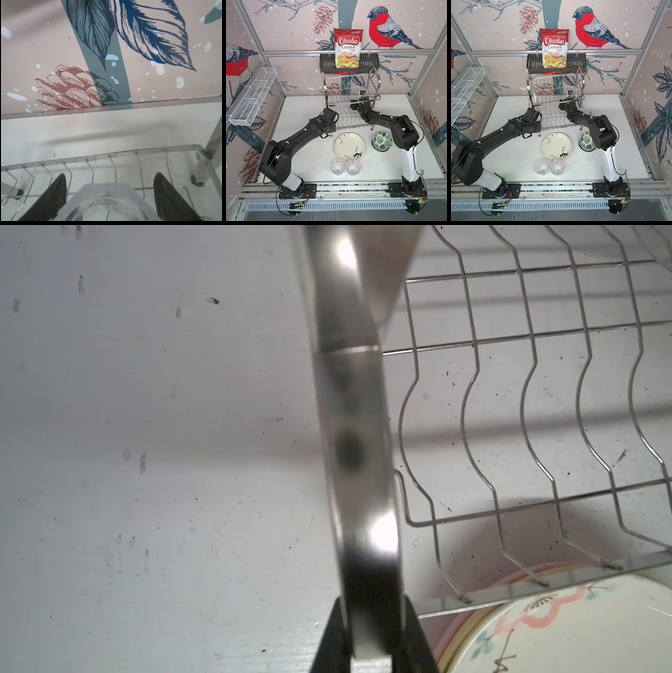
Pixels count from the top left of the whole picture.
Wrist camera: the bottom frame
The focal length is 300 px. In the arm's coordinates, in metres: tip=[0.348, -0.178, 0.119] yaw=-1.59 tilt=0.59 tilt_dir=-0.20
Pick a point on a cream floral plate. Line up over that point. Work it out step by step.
Cream floral plate: at (595, 649)
Going straight down, the gripper lands at: (348, 538)
Offset right in the image ≈ 0.145 m
Offset up in the image ≈ -0.057 m
Image right, in the arm's axes = (cos(yaw), sin(yaw)) = (cos(-1.59), sin(-1.59)) = (-0.019, -1.000)
Image up, in the arm's axes = (-sin(yaw), cos(yaw)) = (1.000, -0.019)
Move = offset right × image right + offset up × image up = 0.145 × (-0.019, -1.000) + (-0.057) × (1.000, -0.019) = (-0.060, -0.144) m
Goal = tip + move = (0.348, -0.178) + (-0.060, -0.144) = (0.288, -0.322) m
Length of the move = √((-0.060)² + (-0.144)²) = 0.156 m
Lined up already (within 0.02 m)? 0.156 ≥ 0.02, so no
